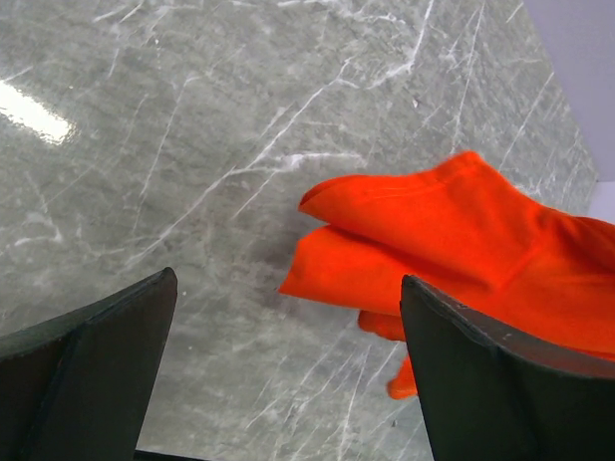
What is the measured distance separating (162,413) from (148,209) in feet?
0.511

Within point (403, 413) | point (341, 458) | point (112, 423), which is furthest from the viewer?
point (403, 413)

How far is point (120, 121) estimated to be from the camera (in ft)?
0.851

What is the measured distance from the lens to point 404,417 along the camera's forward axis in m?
0.482

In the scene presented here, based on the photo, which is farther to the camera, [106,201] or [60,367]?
[106,201]

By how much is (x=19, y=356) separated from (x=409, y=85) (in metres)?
0.447

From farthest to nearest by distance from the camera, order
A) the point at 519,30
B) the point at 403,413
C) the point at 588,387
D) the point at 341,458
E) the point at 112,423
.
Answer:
1. the point at 519,30
2. the point at 403,413
3. the point at 341,458
4. the point at 112,423
5. the point at 588,387

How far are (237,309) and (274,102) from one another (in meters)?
0.178

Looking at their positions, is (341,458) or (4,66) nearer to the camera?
(4,66)

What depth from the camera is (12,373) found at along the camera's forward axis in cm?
6.5

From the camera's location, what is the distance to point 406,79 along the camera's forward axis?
43.6 cm

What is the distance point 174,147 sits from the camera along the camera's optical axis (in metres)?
0.283

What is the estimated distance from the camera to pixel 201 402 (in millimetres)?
312

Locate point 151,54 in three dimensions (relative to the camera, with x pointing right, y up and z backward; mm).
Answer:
(-108, 122, -268)

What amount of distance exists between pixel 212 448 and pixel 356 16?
41.7 centimetres

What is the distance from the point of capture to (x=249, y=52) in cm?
31.5

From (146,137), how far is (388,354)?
0.347 m

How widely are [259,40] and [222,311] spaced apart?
0.224m

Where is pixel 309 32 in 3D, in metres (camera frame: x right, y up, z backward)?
(0.002, 0.178, -0.350)

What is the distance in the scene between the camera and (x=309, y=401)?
383 mm

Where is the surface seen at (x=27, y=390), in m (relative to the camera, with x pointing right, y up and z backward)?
(-0.051, -0.029, -0.069)

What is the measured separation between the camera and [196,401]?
0.309m

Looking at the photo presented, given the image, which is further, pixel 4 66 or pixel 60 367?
pixel 4 66
